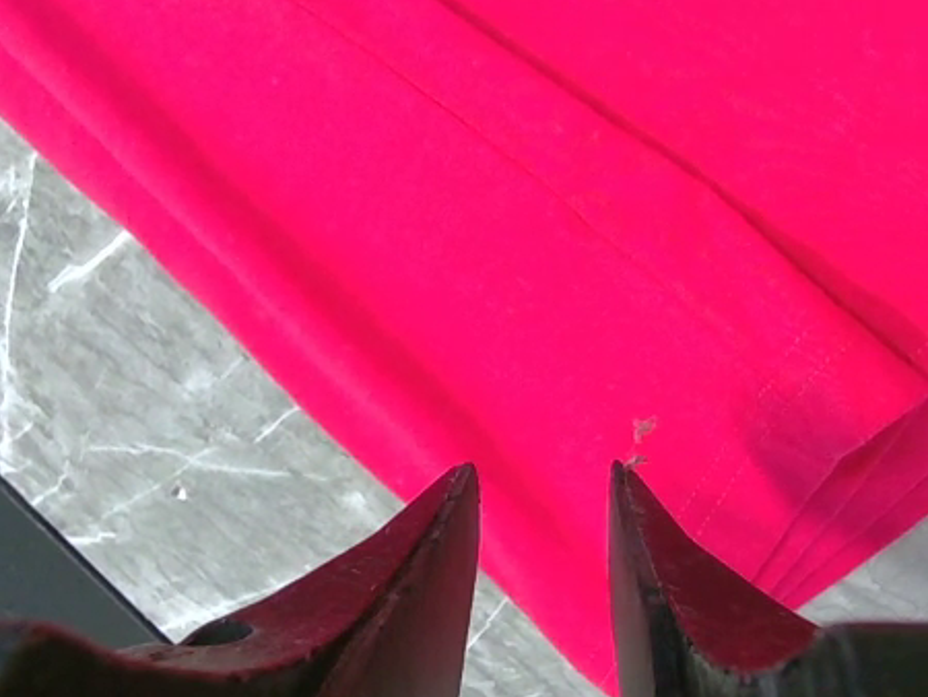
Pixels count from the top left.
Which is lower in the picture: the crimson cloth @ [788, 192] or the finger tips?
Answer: the finger tips
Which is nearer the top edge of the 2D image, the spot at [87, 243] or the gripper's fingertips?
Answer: the spot at [87, 243]
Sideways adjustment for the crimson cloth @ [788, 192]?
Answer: right: 5 cm
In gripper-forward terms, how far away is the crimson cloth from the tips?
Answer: roughly 6 cm
